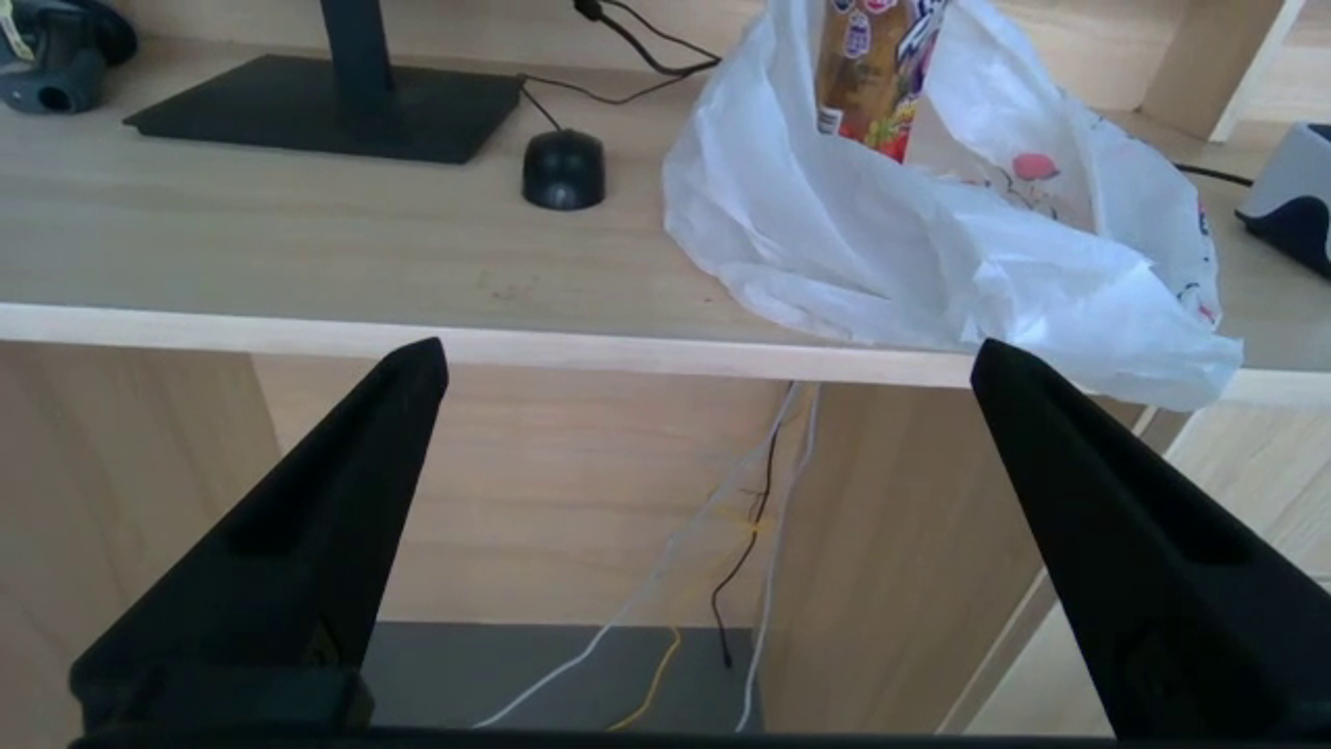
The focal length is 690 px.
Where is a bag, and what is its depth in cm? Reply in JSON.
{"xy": [978, 240], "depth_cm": 22.3}
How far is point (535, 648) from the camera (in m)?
1.182
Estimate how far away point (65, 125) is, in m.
0.457
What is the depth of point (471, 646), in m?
1.180
